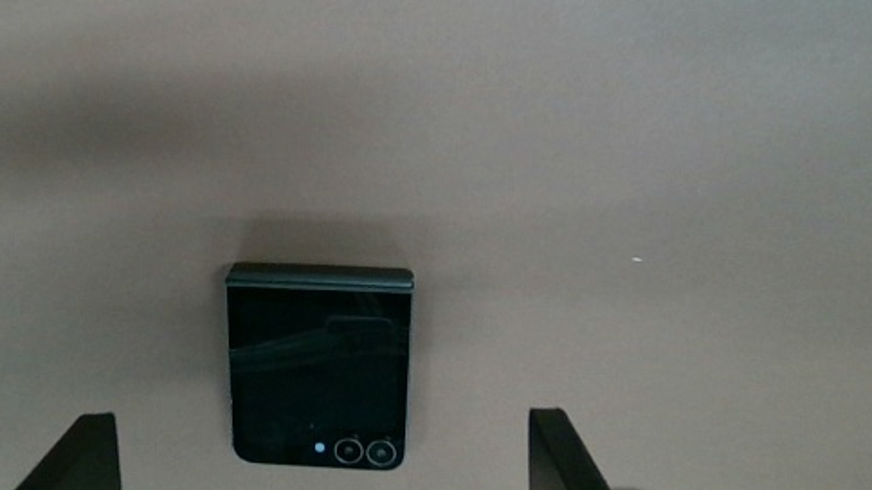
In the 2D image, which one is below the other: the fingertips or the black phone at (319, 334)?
the fingertips

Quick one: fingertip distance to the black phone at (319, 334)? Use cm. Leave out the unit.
10

